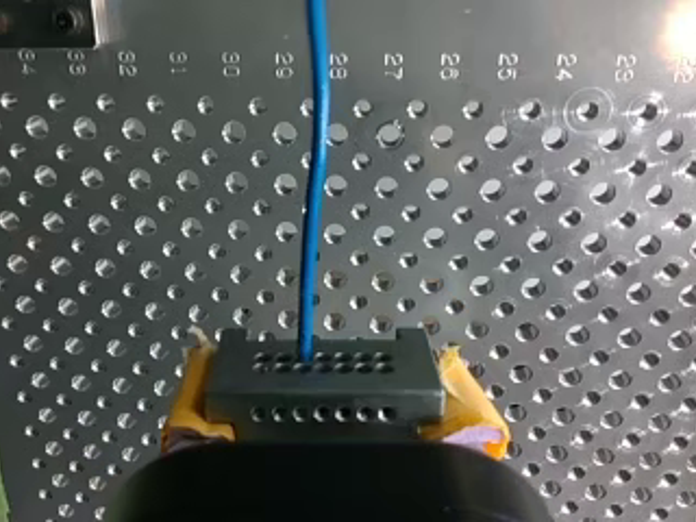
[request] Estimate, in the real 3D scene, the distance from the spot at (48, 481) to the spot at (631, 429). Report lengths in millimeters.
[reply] 283
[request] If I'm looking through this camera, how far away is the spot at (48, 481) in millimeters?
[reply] 329
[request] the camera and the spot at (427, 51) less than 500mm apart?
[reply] Yes
